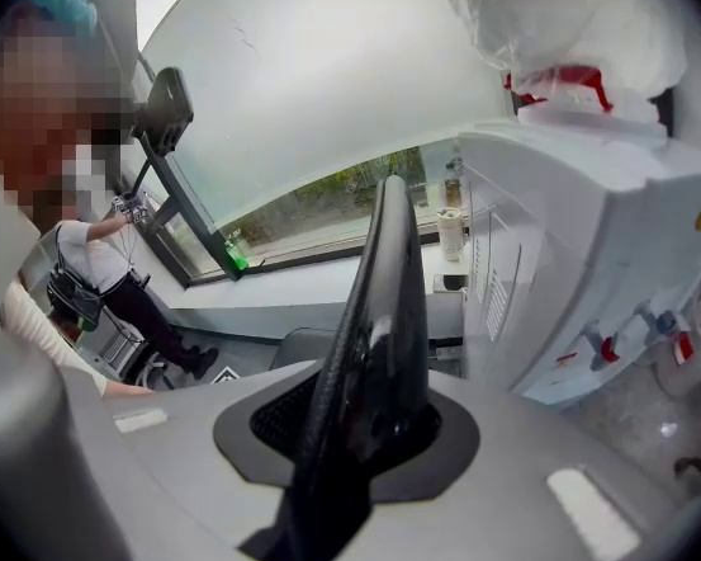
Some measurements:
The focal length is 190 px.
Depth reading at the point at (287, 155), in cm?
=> The camera is 69.2 cm from the point at (287, 155).
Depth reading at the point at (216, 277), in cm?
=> The camera is 133.7 cm from the point at (216, 277).
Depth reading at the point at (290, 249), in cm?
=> The camera is 110.6 cm from the point at (290, 249).
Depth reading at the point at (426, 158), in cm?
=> The camera is 67.2 cm from the point at (426, 158).
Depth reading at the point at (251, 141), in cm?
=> The camera is 66.5 cm from the point at (251, 141).
